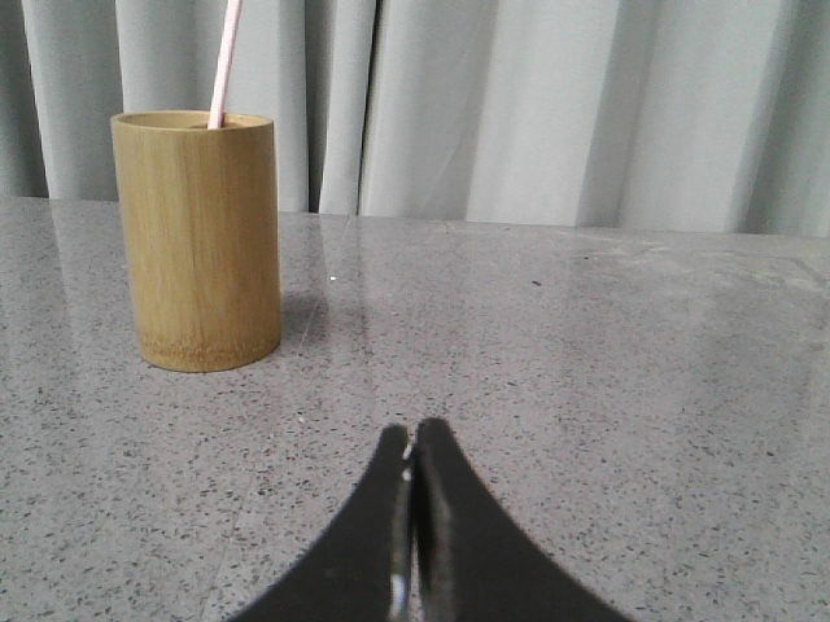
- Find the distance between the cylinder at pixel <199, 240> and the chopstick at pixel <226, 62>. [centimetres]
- About 10.4 cm.
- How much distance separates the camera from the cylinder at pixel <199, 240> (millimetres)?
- Roughly 317 mm.
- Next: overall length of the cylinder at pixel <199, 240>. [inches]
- Around 5.8 in, longest side.
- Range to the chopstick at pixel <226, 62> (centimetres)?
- 34.8 cm.
